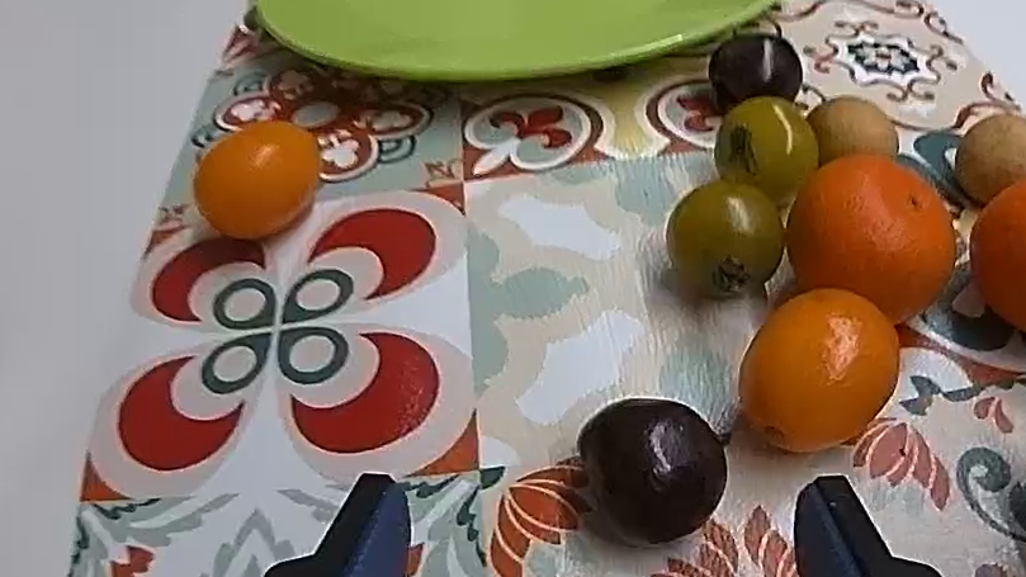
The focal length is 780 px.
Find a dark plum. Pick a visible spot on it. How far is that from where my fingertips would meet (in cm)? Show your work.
Where the fingertips would meet: pixel (599, 492), depth ≈ 13.1 cm
Dark plum: pixel (653, 472), depth ≈ 14.0 cm
Ahead = object depth - fingertip depth = 14.0 - 13.1 = 0.9 cm
Right of the fingertips ≈ 1.0 cm
Down from the fingertips ≈ -0.1 cm
Distance = √(ahead² + right² + down²) = √(0.9² + 1.0² + (-0.1)²) = 1.3 cm
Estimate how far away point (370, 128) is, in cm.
24.1
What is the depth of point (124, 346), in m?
0.18
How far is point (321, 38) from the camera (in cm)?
24.7
